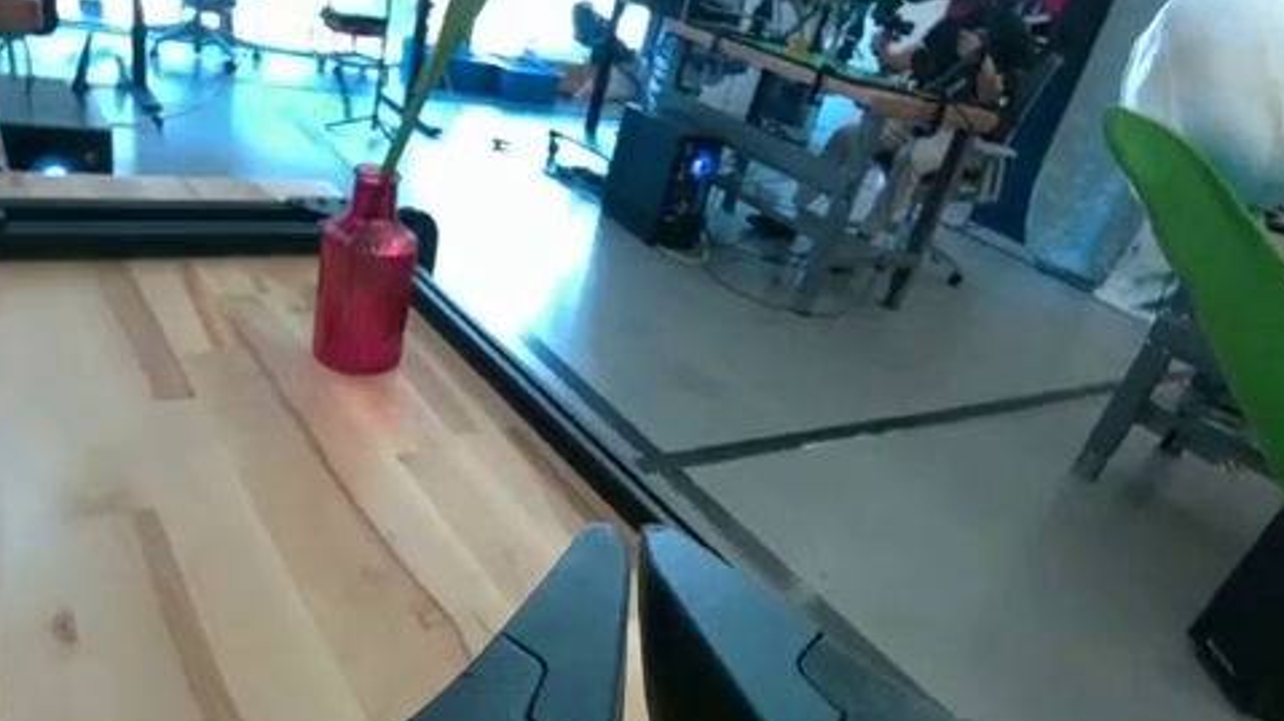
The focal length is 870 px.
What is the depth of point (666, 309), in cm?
307.3
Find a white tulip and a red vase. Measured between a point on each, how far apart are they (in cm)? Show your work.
White tulip: at (1229, 81), depth: about 15.1 cm
Red vase: at (365, 239), depth: about 53.6 cm
Gap across the image: about 24.5 cm
Depth gap = 53.6 - 15.1 = 38.5 cm
Straight-line distance = sqrt(gap across the image^2 + depth gap^2) = sqrt(24.5^2 + 38.5^2) = 45.6 cm
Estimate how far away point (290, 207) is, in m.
0.74
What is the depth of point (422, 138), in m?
4.38
